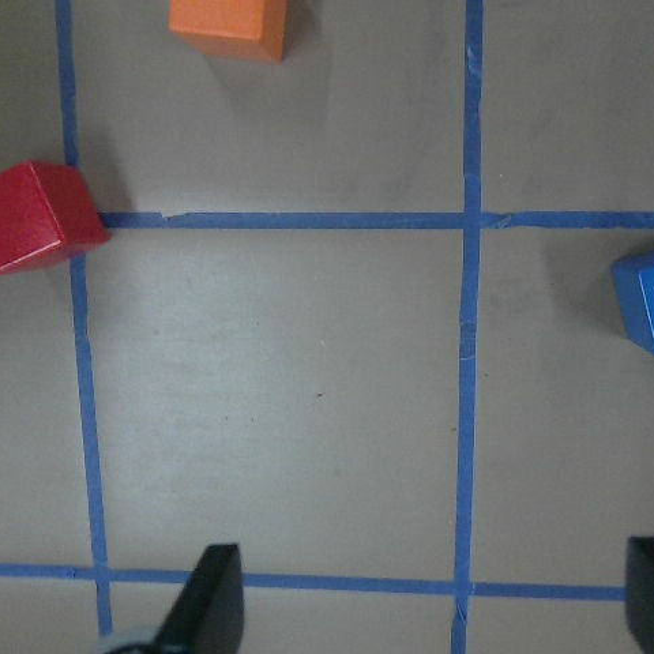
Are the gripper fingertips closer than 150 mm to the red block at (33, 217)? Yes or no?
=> No.
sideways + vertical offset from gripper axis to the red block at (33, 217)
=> 204 mm left, 97 mm up.
